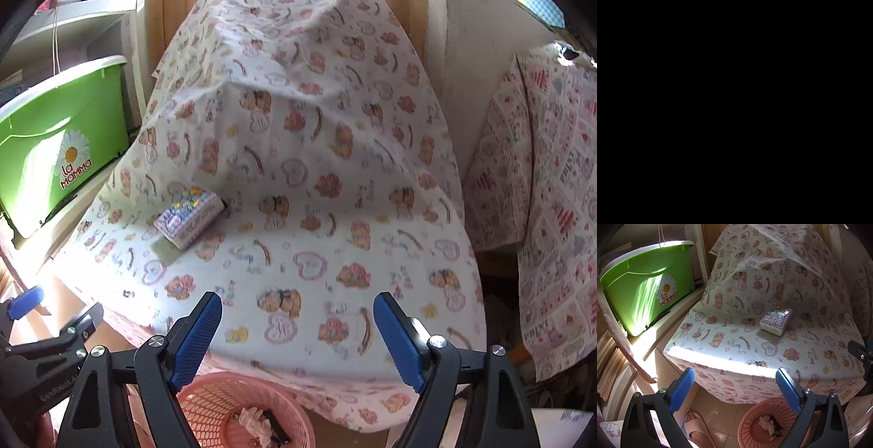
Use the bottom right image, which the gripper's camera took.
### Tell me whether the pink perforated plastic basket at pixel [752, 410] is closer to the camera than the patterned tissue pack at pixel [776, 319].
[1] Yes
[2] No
[2] No

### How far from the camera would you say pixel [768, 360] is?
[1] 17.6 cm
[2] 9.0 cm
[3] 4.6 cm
[1] 17.6 cm

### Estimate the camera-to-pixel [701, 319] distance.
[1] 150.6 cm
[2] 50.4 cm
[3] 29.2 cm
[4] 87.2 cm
[3] 29.2 cm

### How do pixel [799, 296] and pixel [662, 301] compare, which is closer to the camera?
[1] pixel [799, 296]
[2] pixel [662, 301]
[1] pixel [799, 296]

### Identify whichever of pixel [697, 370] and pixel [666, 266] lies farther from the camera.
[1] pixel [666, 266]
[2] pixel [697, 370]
[1] pixel [666, 266]

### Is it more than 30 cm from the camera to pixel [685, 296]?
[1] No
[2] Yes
[2] Yes

